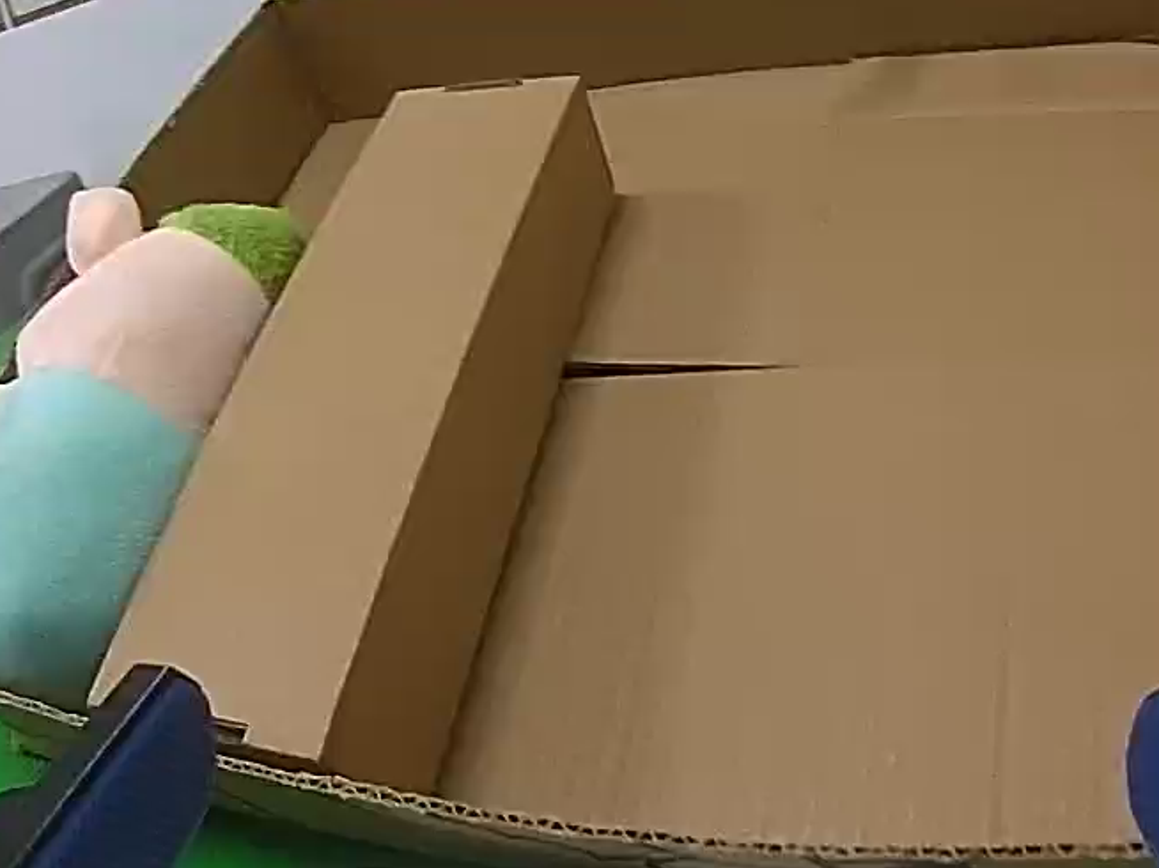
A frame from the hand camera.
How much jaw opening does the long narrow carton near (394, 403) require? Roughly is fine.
In reality, the long narrow carton near (394, 403) is 4 inches wide.
